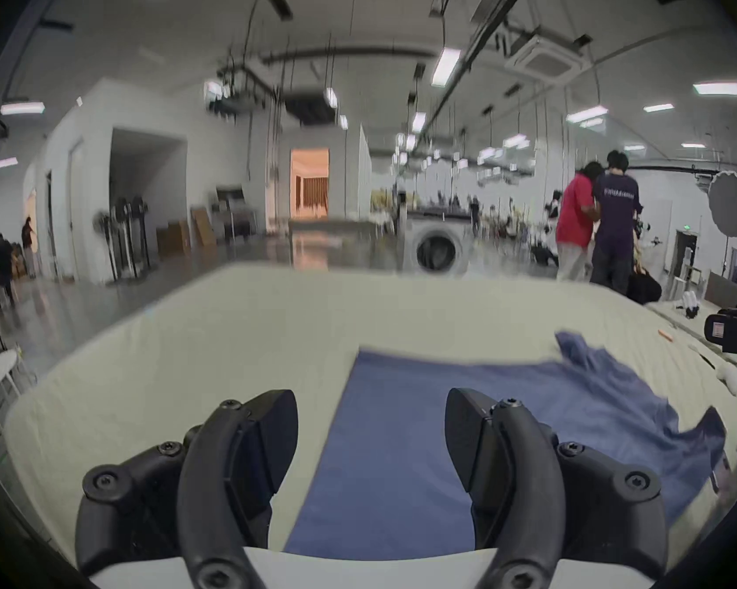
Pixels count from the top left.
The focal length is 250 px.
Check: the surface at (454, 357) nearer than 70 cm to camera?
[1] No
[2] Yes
2
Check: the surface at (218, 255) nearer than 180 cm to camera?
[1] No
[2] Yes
1
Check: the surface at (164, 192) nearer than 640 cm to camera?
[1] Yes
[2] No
1
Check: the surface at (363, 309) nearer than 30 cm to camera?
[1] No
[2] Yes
1
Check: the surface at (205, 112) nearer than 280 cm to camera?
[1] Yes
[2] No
2
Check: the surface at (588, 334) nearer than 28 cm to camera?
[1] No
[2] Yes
1
